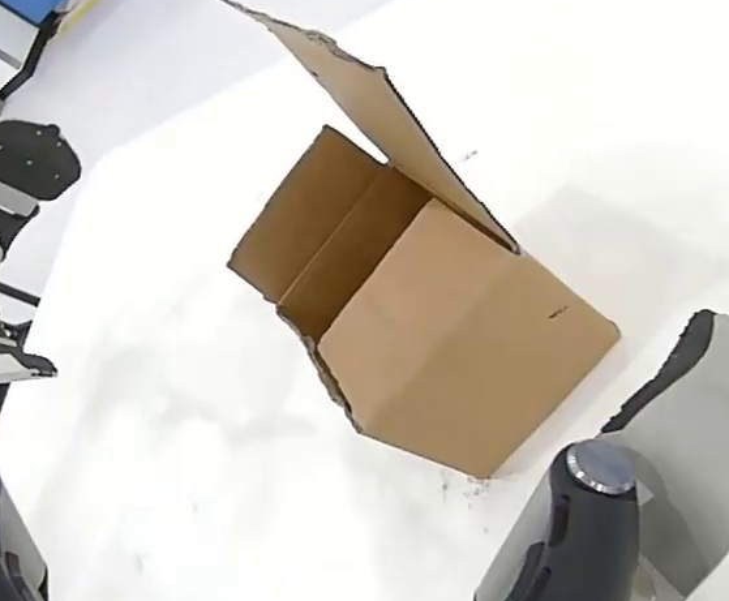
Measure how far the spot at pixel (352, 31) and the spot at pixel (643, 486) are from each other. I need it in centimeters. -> 44.6
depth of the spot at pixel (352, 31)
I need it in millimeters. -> 466
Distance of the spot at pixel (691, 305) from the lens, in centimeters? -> 24.5
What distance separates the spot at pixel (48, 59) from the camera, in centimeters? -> 382.5
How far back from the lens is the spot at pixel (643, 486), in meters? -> 0.085
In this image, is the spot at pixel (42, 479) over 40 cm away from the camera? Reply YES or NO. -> YES.
